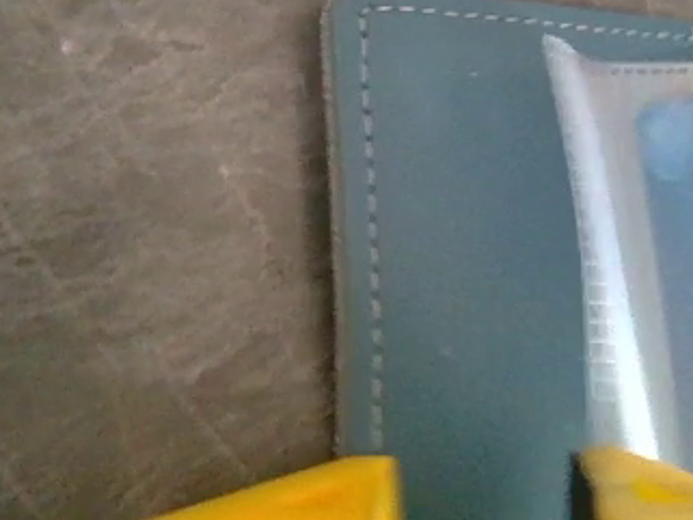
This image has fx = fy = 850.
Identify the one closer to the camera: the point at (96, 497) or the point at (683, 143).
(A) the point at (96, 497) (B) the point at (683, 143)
(A)
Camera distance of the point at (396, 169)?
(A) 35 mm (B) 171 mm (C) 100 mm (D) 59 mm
(C)
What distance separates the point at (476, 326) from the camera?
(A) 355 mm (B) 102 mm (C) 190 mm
(B)
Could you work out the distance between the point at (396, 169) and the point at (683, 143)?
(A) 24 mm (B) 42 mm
(B)
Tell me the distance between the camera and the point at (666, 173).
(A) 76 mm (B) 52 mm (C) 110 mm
(C)
